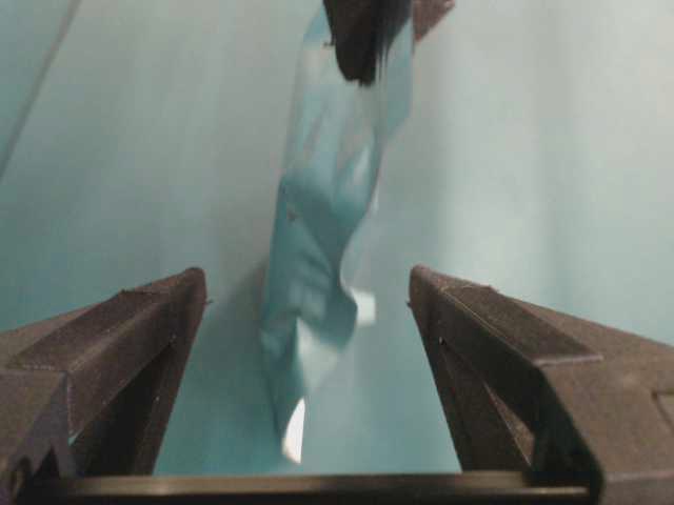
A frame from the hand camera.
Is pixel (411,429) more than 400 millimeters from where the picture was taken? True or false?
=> False.
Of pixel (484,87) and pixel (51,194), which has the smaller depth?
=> Pixel (51,194).
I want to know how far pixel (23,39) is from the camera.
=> 294 millimeters.
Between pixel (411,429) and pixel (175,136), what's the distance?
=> 144 millimeters.
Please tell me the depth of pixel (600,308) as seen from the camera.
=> 246 millimeters.
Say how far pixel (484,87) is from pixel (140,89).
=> 153 millimeters.
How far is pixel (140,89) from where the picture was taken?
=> 281 millimeters.
